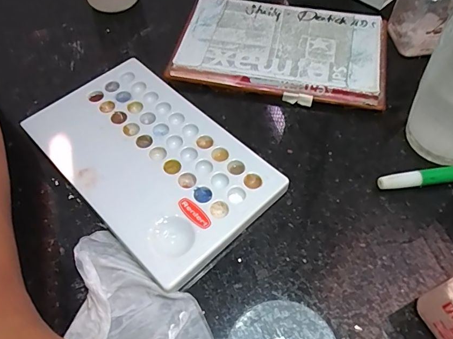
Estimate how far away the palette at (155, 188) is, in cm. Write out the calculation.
Endpoints: (77, 88), (231, 243)
Physical size ≈ 13.6 cm
Size in pixels = √((231 - 77)² + (243 - 88)²) = 218 px
Focal length ≈ 380 px
Depth = focal length × physical size / size in pixels = 380 × 13.6 / 218 = 23.7 cm
